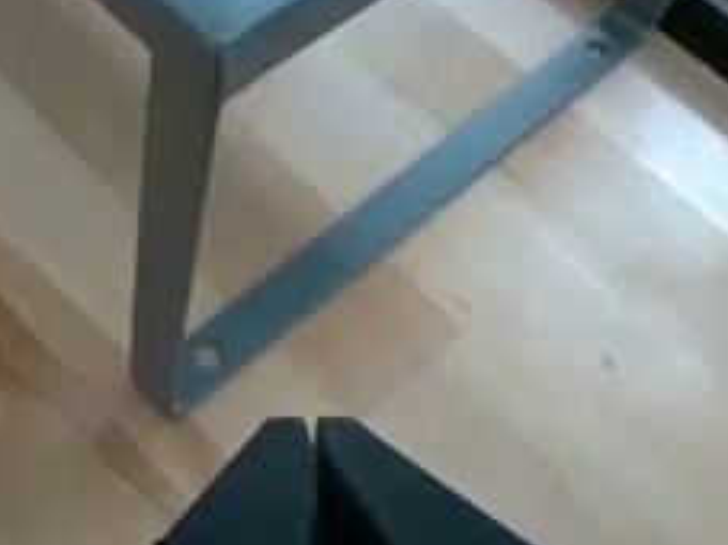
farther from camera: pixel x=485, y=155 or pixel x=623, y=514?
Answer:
pixel x=485, y=155
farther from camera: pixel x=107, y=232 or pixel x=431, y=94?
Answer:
pixel x=431, y=94
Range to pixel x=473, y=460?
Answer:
26.9 cm
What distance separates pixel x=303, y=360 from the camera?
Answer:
27.2 cm
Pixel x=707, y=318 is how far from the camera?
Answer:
30.9 cm
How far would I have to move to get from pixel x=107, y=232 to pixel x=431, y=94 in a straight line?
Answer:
11.3 cm
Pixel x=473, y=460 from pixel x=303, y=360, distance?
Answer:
5.0 cm
